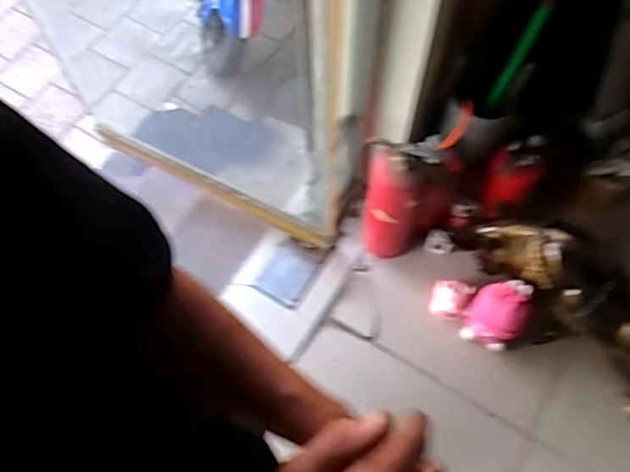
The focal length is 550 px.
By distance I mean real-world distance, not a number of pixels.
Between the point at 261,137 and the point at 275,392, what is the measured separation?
1419 mm

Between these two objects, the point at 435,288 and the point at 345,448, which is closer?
the point at 345,448

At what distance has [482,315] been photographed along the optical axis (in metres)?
1.368

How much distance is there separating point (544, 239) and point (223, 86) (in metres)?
1.510

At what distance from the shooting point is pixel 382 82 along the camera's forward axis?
124.0cm

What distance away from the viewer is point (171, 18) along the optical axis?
8.210ft

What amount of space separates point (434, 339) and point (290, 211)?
0.544 meters

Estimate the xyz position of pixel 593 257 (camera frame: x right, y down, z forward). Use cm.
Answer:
(60.8, 4.7, 121.2)

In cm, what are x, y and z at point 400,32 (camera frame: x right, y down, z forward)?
(17.5, -41.8, 113.8)

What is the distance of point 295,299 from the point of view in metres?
1.504

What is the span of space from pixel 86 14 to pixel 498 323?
221.5 cm

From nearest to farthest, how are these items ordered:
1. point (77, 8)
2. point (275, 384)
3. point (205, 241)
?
point (275, 384) → point (205, 241) → point (77, 8)

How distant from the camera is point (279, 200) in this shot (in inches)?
63.45

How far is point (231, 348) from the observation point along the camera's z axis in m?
0.438

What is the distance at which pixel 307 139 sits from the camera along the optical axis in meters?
1.686

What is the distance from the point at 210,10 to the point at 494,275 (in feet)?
4.888

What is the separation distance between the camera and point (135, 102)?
2232 mm

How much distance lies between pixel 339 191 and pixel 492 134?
0.443m

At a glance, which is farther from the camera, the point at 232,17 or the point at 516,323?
the point at 232,17

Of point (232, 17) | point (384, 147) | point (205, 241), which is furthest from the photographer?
point (232, 17)

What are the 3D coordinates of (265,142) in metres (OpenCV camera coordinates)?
(-0.156, -0.295, 1.748)

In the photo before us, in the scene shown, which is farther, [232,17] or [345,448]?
[232,17]

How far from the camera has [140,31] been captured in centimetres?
250.7
